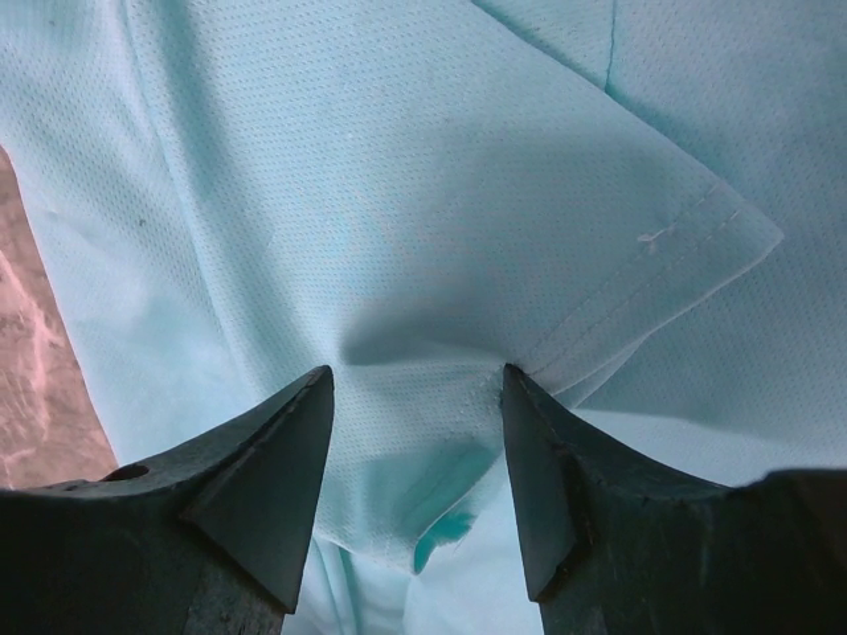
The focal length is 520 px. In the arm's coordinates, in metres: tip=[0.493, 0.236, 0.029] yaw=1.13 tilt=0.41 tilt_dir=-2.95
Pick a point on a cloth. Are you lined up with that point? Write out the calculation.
Cloth: pixel (404, 195)
Spot straight below the gripper: (419, 371)
Gap right in the image ≈ -0.004 m
Gap up in the image ≈ 0.052 m
Image right, in the arm's axes = (cos(yaw), sin(yaw)) = (cos(1.13), sin(1.13)) = (0.427, 0.904)
Image up, in the arm's axes = (-sin(yaw), cos(yaw)) = (-0.904, 0.427)
Move = gap right × image right + gap up × image up = -0.004 × (0.427, 0.904) + 0.052 × (-0.904, 0.427) = (-0.049, 0.019) m
New position = tip + move = (0.493, 0.236) + (-0.049, 0.019) = (0.444, 0.255) m
Length of the move = √((-0.049)² + 0.019²) = 0.053 m
Lined up (within 0.02 m)? 0.053 ≥ 0.02, so no
